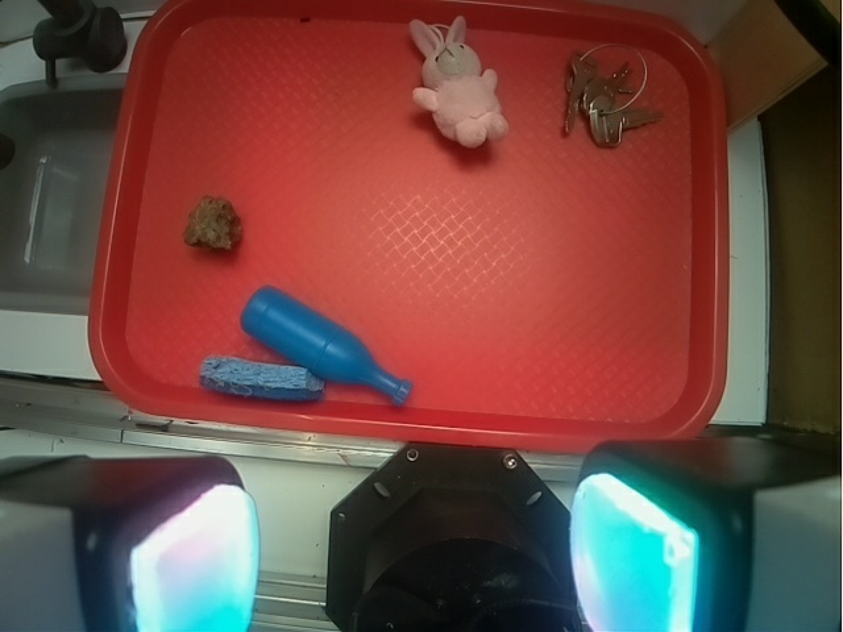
Would choosing the rock be an error if the request was for whichever of the rock and the pink bunny is further right in the image?
Yes

Which direction of camera yaw, right or left, would bring the blue sponge closer to the middle of the image?
Left

If x runs from the photo's left edge rightward, is the blue bottle at pixel (320,342)'s x minus the pink bunny's x positive?
No

If the blue sponge were pushed directly away from the centre of the photo, which way would it move in the image, left or right?
Left

